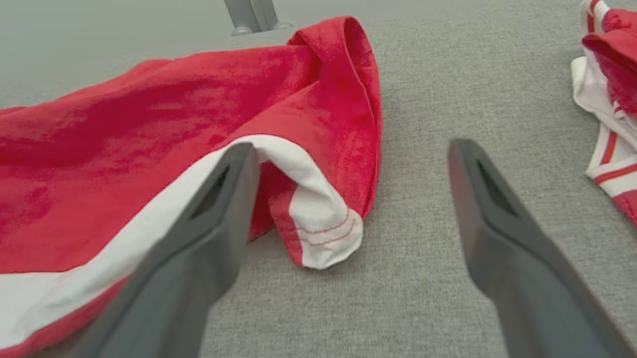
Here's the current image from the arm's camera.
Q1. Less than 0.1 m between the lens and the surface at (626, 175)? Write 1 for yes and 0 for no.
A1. 0

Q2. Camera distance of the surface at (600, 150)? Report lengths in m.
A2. 0.217

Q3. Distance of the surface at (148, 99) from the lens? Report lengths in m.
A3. 0.235

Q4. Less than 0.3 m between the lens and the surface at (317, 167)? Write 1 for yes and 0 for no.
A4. 1

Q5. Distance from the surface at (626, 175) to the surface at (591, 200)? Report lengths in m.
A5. 0.018

